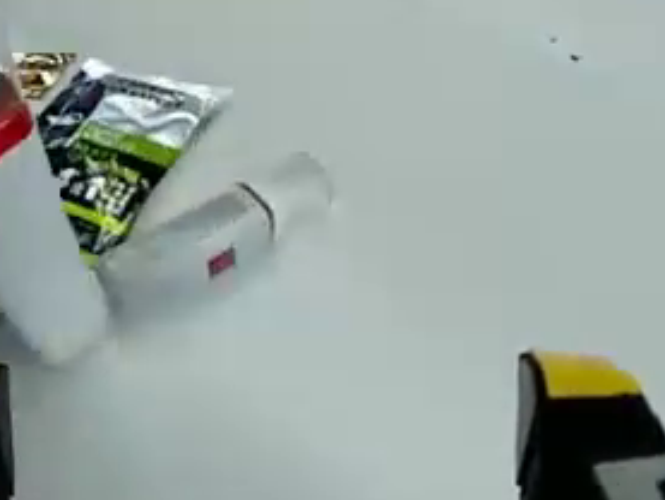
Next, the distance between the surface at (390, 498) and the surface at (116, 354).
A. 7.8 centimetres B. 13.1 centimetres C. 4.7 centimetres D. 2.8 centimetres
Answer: B
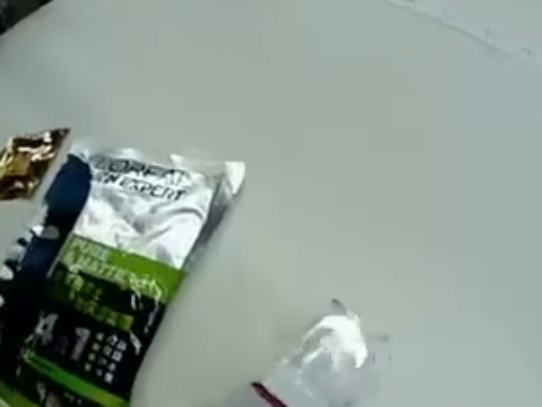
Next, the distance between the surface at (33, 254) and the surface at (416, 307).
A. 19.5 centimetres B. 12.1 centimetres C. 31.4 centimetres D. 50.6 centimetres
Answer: A
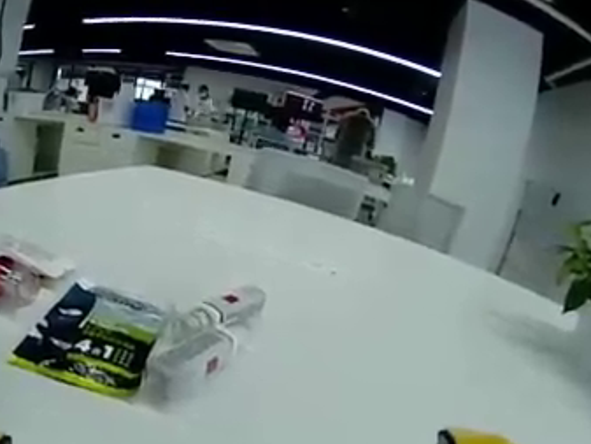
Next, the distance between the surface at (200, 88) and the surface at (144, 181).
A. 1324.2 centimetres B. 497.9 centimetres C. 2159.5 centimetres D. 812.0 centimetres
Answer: B
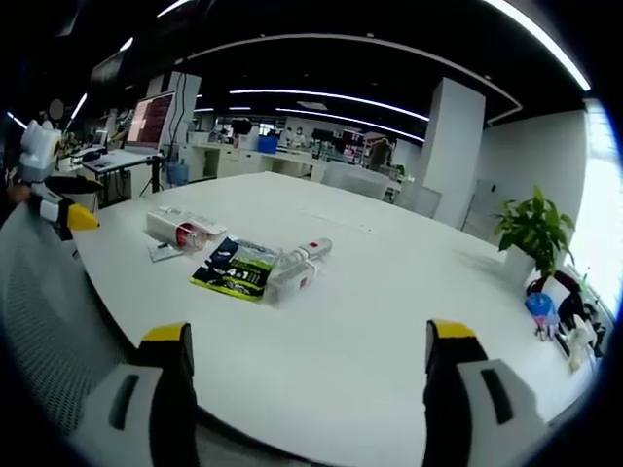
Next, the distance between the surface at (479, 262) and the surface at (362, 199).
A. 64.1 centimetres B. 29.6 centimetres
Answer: A
